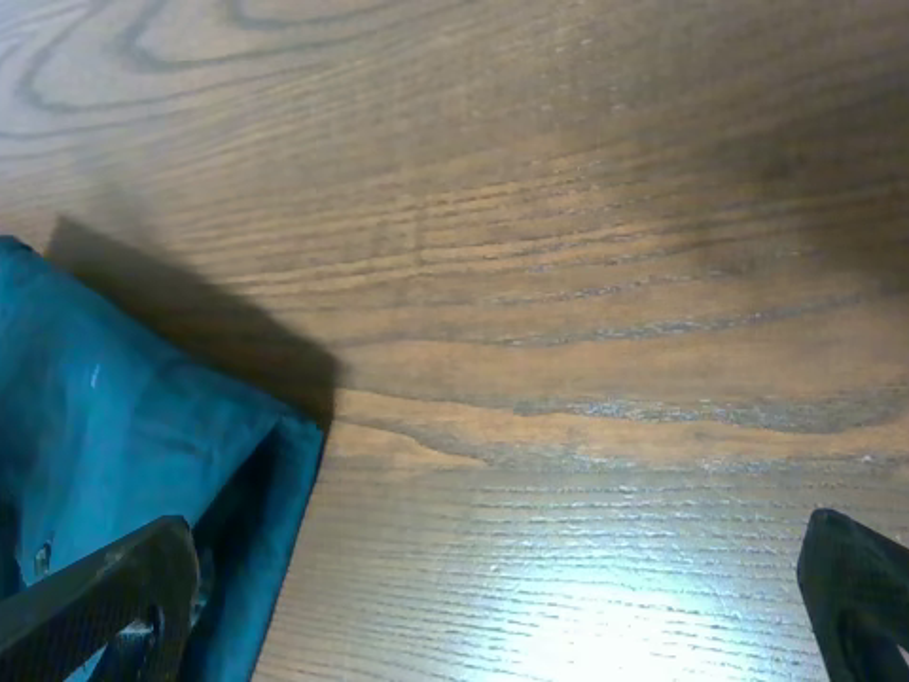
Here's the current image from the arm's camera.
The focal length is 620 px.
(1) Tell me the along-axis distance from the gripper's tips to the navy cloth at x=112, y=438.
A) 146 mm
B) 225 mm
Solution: A
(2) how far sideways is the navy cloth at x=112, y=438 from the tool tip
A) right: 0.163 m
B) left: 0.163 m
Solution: B
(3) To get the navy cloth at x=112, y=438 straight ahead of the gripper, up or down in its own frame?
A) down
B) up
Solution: A
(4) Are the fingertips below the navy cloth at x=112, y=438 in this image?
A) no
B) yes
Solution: B
